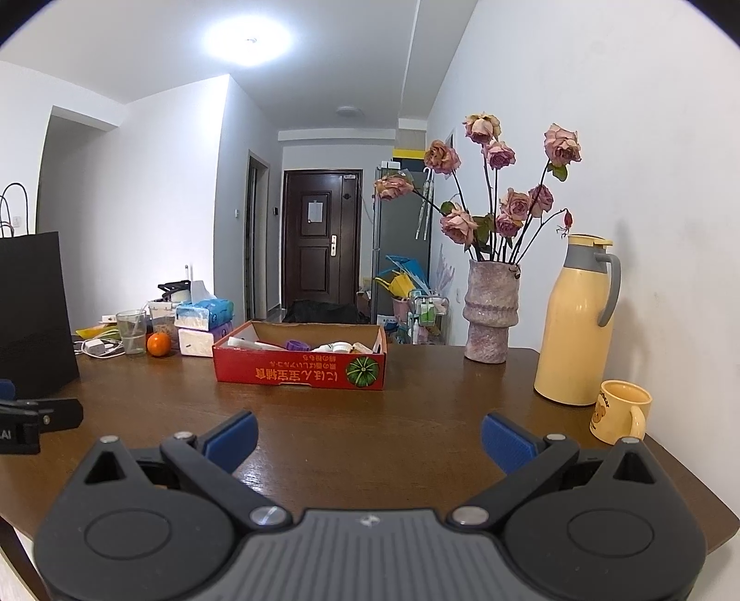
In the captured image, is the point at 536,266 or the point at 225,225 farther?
the point at 225,225

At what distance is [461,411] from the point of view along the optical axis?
54.7 cm

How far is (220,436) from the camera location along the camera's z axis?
9.7 cm

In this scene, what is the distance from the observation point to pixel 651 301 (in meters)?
0.505

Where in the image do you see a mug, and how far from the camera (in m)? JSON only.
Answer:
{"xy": [620, 411], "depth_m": 0.402}

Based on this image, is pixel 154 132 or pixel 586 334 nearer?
pixel 586 334

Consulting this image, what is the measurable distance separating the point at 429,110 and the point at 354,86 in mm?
848

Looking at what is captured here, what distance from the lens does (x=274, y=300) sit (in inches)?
189.41

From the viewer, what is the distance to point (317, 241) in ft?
15.965

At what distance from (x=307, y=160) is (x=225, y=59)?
97.50 inches

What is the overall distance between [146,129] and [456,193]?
3040mm

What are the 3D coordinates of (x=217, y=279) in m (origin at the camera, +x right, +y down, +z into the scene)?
(-1.435, -0.503, 2.942)

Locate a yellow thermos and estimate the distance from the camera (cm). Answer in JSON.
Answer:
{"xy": [576, 323], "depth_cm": 53.0}

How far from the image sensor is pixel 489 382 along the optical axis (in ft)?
2.196

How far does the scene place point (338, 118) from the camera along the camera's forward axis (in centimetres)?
383.4

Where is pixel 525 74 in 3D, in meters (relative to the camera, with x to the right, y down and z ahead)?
(0.585, -0.986, 0.938)

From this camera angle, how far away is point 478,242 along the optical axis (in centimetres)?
71.8

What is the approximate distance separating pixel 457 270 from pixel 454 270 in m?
0.035

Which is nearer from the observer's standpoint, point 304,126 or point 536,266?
point 536,266
